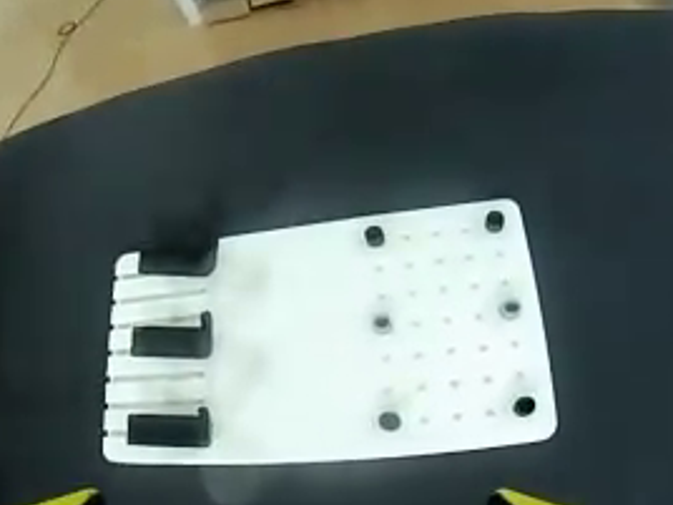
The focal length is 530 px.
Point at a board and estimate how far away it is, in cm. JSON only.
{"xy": [400, 345], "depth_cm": 32.3}
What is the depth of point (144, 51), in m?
1.619
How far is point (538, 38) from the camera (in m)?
0.379
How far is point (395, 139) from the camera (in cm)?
37.6
